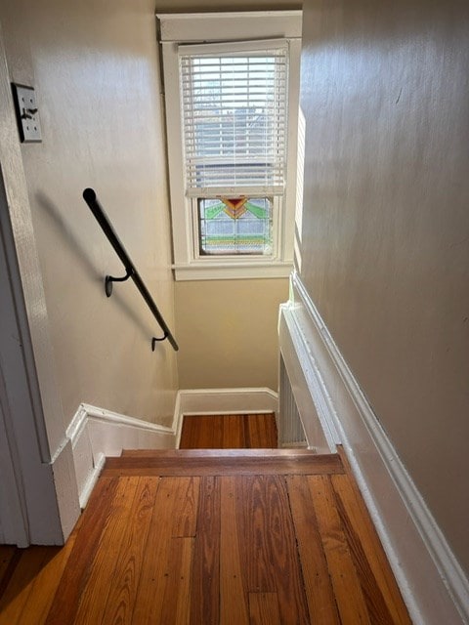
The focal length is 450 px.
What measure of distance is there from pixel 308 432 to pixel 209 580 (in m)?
1.11

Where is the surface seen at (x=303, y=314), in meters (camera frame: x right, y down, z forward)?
(0.35, 0.01, 2.30)

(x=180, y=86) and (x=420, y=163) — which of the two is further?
(x=180, y=86)

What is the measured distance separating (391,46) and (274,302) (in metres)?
2.83

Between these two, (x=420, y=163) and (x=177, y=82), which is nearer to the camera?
(x=420, y=163)

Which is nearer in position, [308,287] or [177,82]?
[308,287]

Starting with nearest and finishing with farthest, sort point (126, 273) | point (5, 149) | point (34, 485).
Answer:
point (5, 149), point (34, 485), point (126, 273)

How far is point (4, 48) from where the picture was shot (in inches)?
35.7

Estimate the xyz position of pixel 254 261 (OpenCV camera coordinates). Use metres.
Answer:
(0.17, -0.43, 3.72)

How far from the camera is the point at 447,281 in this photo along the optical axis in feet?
2.67

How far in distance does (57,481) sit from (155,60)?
288 cm

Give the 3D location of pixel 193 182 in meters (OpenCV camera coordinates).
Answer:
(-0.32, -1.03, 3.52)

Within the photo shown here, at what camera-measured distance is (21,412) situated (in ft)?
3.36

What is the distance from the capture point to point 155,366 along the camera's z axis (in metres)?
2.78

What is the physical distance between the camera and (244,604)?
99 centimetres

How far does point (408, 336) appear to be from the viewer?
3.23ft

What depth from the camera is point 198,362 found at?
13.1 ft

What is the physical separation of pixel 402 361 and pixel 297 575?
561 millimetres

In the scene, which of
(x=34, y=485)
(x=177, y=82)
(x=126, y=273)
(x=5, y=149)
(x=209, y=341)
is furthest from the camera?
(x=209, y=341)

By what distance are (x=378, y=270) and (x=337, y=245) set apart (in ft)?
1.44

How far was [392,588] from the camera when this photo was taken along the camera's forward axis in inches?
39.7

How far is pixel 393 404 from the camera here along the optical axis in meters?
1.08

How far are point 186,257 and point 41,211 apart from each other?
2581 mm
